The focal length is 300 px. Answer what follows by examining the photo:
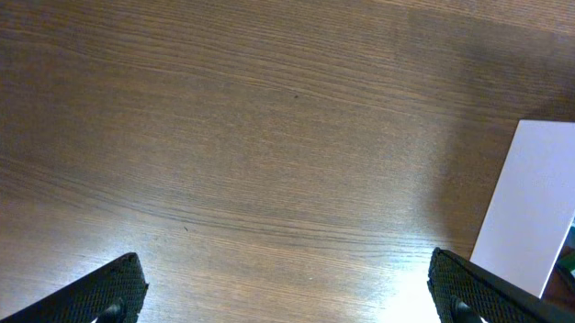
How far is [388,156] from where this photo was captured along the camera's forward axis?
32.5 cm

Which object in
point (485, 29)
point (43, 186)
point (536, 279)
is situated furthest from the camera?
point (43, 186)

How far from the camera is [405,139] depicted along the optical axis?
0.321 m

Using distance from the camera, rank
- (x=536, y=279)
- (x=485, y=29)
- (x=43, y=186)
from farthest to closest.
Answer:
1. (x=43, y=186)
2. (x=485, y=29)
3. (x=536, y=279)

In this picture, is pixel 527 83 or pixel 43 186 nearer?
pixel 527 83

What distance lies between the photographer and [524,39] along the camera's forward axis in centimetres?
29.9

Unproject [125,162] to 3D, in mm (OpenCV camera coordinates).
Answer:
(-182, 2, 335)

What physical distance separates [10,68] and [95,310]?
378mm

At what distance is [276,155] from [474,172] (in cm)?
21.9

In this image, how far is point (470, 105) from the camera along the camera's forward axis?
12.29 inches

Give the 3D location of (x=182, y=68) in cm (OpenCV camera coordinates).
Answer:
(-11.1, -9.9, 31.5)

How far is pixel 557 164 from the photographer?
256mm

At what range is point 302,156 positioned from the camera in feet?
1.075

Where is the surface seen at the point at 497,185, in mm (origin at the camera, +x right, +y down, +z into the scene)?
(232, 27, 324)

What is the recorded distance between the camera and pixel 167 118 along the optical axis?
0.325m

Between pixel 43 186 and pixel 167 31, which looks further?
pixel 43 186

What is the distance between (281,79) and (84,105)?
217 millimetres

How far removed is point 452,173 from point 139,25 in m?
0.371

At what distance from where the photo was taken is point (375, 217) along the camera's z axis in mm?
337

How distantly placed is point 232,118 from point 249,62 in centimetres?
6.1

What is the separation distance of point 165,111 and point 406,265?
12.78 inches

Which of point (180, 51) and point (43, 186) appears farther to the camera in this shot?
point (43, 186)

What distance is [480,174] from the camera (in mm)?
325
